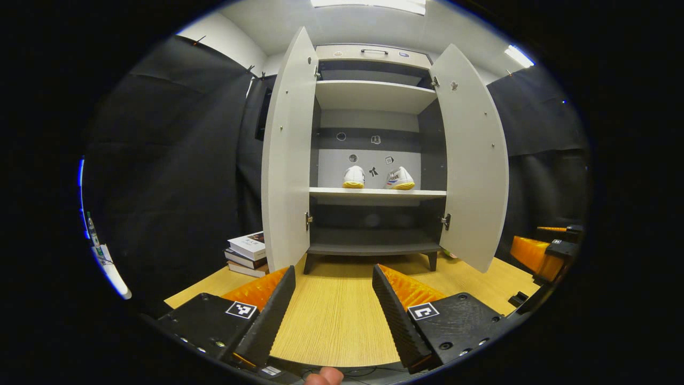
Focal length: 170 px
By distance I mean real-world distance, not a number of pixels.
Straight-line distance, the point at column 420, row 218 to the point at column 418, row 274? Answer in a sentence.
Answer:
The estimated distance from the point at column 418, row 274 to the point at column 420, row 218 is 291 mm.
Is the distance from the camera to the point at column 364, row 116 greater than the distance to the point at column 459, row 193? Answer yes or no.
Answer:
Yes
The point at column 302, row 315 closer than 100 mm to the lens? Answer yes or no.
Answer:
No
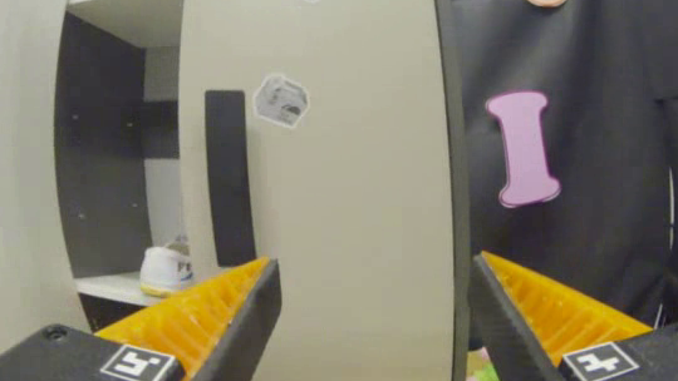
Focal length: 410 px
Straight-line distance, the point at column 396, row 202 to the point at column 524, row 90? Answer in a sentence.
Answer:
The estimated distance from the point at column 524, row 90 to the point at column 396, row 202 is 671 mm.
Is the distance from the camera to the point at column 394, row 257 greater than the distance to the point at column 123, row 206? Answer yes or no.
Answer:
No
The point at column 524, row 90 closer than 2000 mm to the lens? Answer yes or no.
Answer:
Yes
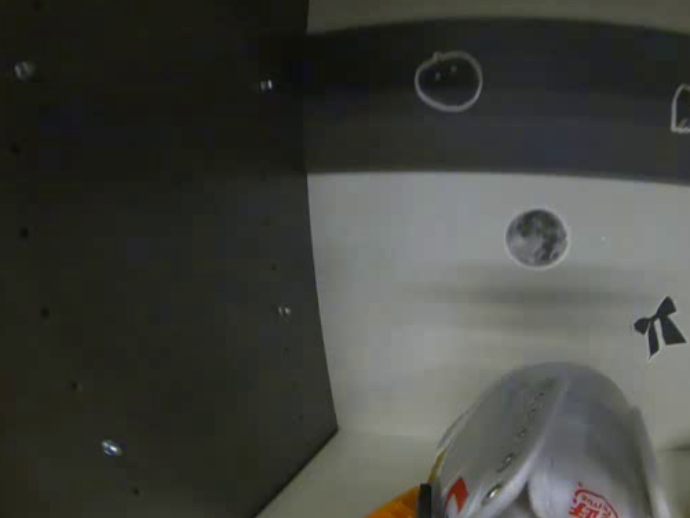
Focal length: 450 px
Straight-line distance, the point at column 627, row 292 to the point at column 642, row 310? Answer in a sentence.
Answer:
The estimated distance from the point at column 642, row 310 to the point at column 627, row 292 is 19 mm.
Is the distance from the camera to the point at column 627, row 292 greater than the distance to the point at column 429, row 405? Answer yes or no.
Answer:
No
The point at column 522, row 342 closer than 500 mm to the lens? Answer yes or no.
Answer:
Yes
